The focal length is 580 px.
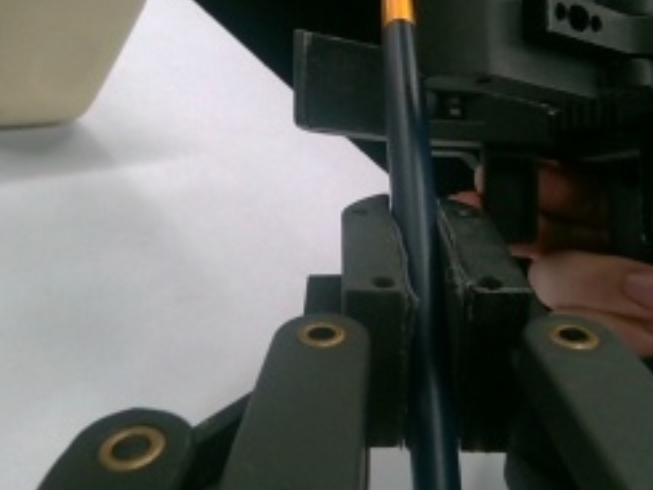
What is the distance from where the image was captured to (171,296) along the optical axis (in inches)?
9.60

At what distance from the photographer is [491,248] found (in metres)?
0.09

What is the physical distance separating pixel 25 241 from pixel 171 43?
0.26 meters

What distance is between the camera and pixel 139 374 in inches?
8.12

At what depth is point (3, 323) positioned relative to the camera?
189 millimetres

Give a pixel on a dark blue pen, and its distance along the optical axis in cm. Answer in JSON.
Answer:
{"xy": [414, 123], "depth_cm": 10.0}

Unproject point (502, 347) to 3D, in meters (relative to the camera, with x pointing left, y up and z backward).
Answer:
(-0.025, -0.014, -0.079)

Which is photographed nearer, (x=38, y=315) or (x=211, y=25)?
(x=38, y=315)

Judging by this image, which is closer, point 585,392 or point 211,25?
point 585,392

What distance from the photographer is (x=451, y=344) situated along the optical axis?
8.3 cm

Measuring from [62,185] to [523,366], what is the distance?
0.23 metres

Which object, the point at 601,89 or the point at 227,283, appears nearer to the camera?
the point at 601,89

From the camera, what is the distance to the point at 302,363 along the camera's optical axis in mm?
69

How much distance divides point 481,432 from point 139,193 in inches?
9.22

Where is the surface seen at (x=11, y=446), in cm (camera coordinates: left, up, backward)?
(8.7, -5.6, -16.3)

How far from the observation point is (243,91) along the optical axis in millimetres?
444

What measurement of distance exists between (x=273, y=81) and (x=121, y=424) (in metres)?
0.47

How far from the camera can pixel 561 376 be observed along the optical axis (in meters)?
0.07
